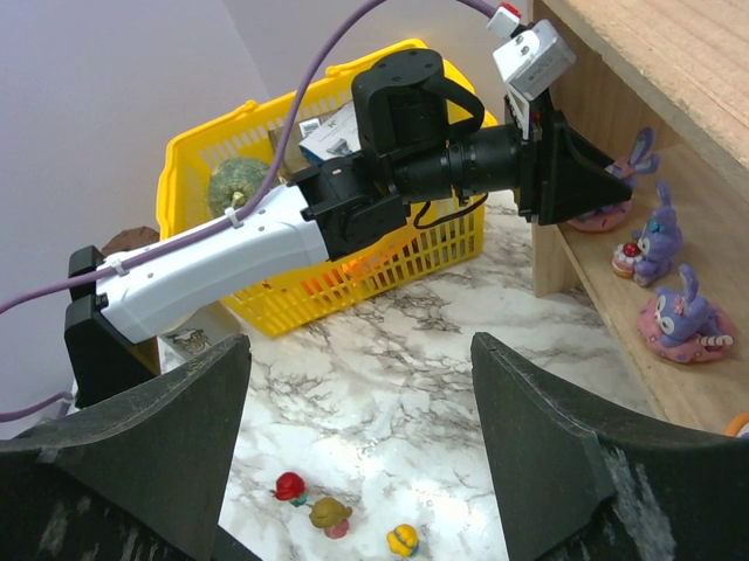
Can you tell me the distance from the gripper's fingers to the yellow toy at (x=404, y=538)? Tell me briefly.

Measured from the fingertips, the yellow toy at (x=404, y=538) is 16.3 inches away.

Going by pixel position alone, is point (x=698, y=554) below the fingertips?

Yes.

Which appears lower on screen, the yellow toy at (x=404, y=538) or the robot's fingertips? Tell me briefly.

In the image, the yellow toy at (x=404, y=538) appears lower than the robot's fingertips.

